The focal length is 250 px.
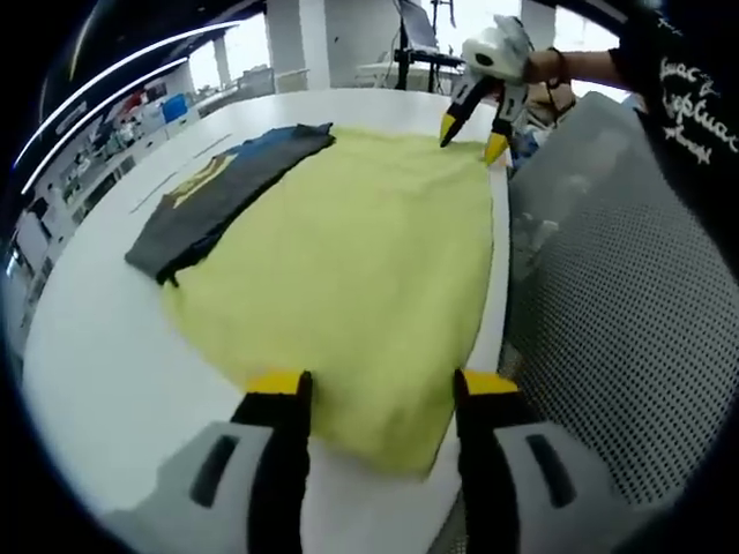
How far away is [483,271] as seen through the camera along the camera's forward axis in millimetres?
168

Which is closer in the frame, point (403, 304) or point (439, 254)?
point (403, 304)

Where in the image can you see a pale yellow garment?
[358, 242]

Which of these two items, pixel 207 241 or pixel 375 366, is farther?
pixel 207 241

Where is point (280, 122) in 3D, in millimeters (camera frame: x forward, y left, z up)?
(428, 218, 323)

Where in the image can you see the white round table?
[92,346]

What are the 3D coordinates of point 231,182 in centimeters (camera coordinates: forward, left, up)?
(25.4, 18.9, 11.2)

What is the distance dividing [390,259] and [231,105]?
1.23m

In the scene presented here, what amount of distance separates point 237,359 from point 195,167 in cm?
41.3

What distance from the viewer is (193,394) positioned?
11.1cm

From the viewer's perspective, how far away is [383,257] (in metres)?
0.18

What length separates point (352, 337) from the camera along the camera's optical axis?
13.9 cm

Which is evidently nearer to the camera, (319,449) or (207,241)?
(319,449)

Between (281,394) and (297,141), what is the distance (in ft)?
1.15

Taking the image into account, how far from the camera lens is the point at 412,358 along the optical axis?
0.428 ft

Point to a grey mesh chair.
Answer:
(612,300)

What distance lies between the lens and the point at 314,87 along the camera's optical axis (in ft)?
10.80

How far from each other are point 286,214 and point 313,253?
63 millimetres

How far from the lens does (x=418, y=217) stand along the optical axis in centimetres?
20.5

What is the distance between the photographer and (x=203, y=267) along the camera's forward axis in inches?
6.80
